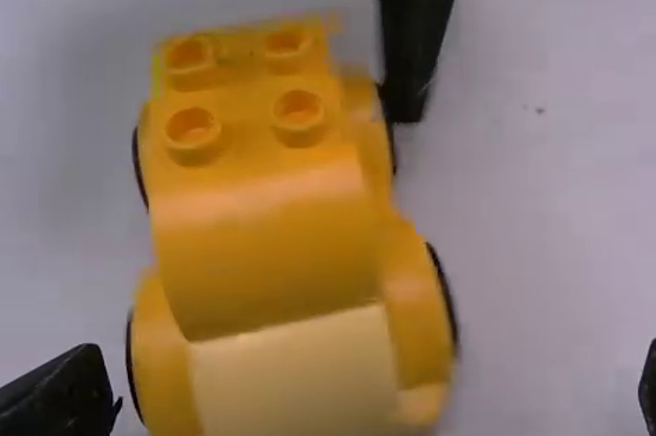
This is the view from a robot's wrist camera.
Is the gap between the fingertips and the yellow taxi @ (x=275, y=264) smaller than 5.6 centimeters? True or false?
True

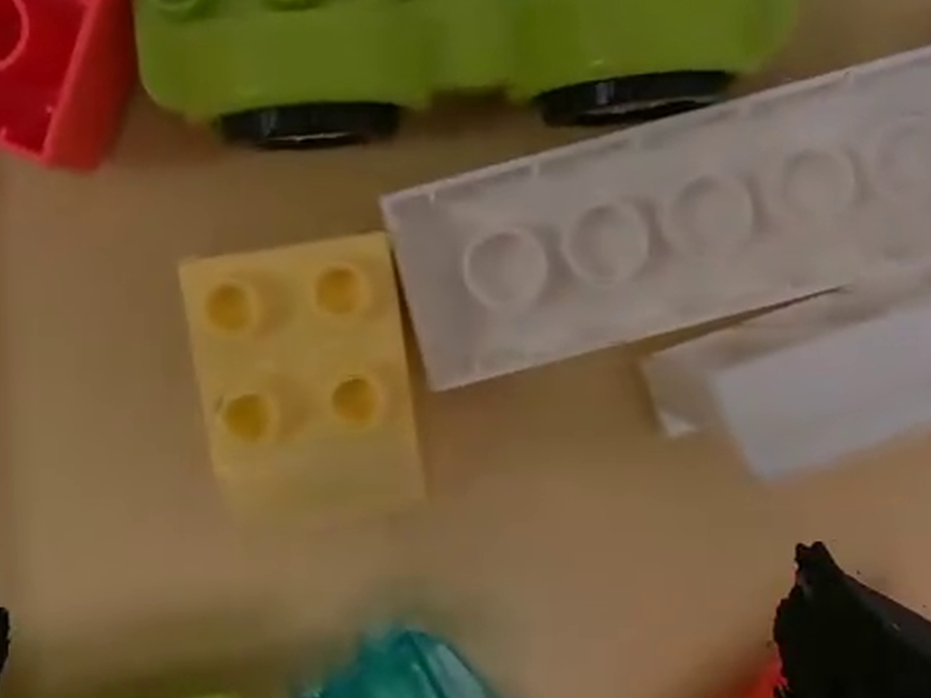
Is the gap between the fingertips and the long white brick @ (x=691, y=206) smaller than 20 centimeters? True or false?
True

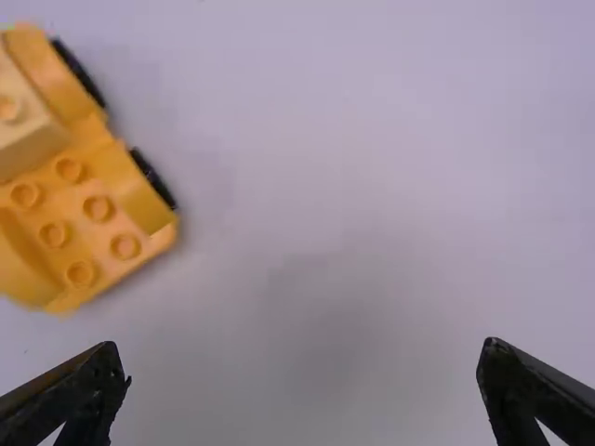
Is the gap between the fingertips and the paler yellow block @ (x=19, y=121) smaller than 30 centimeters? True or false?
True

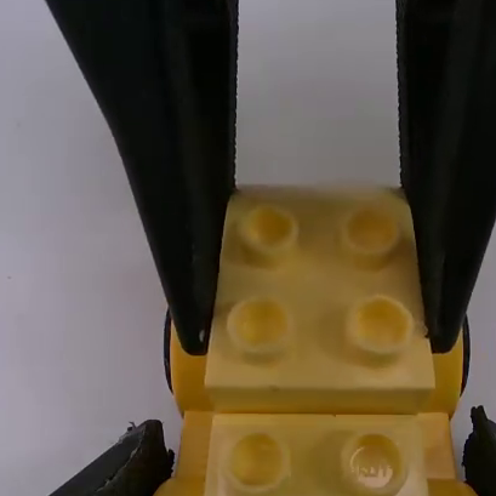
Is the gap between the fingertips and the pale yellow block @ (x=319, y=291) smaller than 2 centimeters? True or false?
False

